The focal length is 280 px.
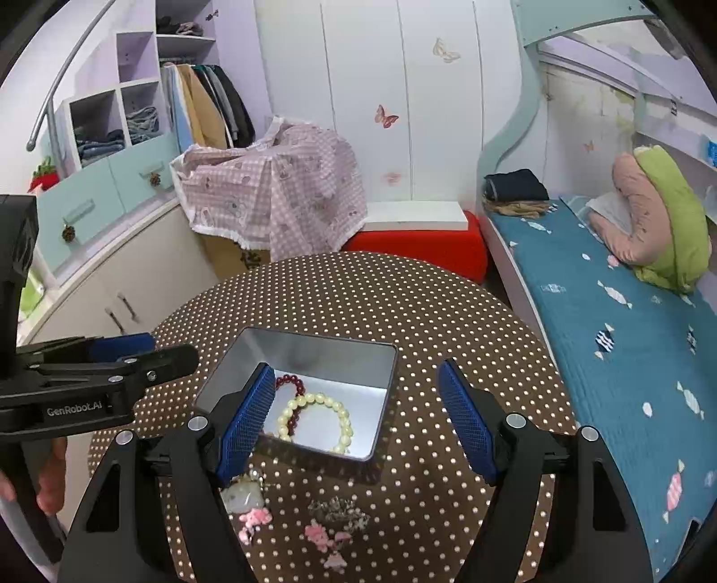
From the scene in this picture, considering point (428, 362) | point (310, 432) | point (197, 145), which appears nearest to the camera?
point (310, 432)

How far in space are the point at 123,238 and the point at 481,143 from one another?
168.9 centimetres

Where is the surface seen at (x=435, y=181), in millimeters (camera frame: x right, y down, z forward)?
(464, -662, 1428)

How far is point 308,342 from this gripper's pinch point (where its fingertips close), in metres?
0.112

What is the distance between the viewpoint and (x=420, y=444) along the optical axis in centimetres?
20.4

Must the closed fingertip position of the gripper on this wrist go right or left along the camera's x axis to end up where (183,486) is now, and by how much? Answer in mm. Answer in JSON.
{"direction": "left", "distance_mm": 44}

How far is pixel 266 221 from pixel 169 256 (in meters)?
0.416

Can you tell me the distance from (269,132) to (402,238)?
0.897 meters

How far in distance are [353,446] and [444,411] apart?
8.7cm

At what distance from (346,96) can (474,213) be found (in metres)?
0.994

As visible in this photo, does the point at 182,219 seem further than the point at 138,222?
Yes

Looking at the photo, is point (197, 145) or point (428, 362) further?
point (197, 145)

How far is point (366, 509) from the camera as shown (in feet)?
0.544

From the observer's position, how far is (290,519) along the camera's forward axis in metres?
0.162

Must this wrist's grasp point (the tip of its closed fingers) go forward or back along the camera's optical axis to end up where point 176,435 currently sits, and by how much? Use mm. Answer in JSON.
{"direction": "back", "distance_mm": 65}

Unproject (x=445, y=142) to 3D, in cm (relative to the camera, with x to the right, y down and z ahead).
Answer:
(49.4, -84.2, 126.6)

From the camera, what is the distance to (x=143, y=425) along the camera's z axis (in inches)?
9.10

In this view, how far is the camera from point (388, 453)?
0.203 m

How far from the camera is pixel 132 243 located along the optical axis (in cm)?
70.3

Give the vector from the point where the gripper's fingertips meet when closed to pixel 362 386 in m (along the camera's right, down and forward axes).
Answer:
(0.008, 0.047, 0.127)

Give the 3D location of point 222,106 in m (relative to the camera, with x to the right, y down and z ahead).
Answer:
(-0.659, -0.968, 1.033)

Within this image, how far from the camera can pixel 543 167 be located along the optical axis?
3.857ft

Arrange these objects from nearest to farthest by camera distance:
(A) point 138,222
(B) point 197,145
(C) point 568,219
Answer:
(A) point 138,222 → (B) point 197,145 → (C) point 568,219

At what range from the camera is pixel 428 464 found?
188 mm

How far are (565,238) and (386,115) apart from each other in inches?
42.69

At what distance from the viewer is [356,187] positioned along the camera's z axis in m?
1.329

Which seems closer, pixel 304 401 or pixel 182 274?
pixel 304 401
